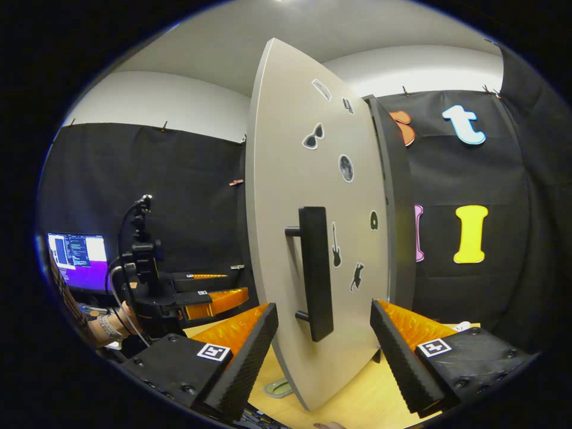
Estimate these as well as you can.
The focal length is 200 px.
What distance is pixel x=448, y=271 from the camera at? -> 58.0 centimetres.
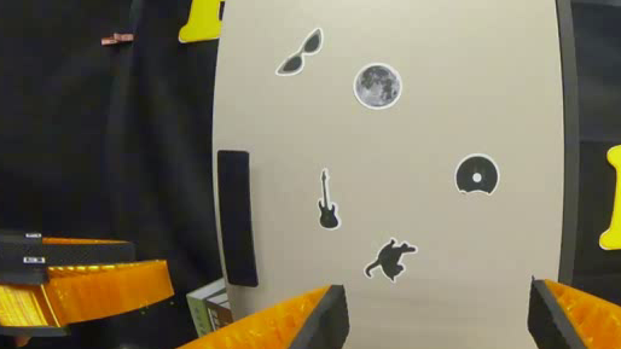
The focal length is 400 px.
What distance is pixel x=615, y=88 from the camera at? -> 63.6 centimetres.
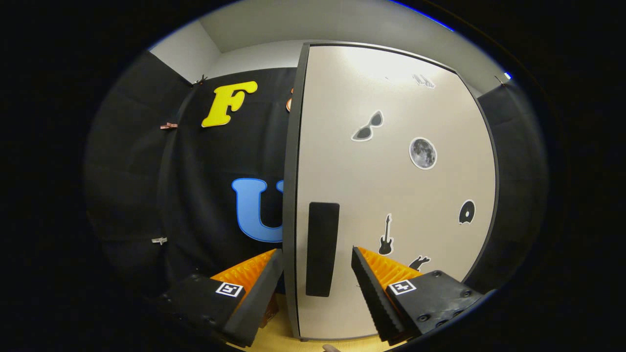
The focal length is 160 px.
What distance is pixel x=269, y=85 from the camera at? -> 63.9 centimetres.
